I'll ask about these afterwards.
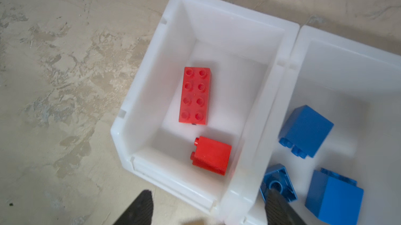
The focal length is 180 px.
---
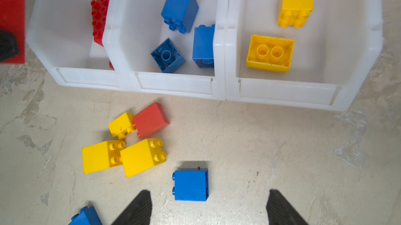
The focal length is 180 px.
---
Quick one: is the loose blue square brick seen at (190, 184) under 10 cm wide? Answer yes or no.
Yes.

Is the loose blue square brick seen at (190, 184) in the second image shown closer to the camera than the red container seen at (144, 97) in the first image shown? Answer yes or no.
No.

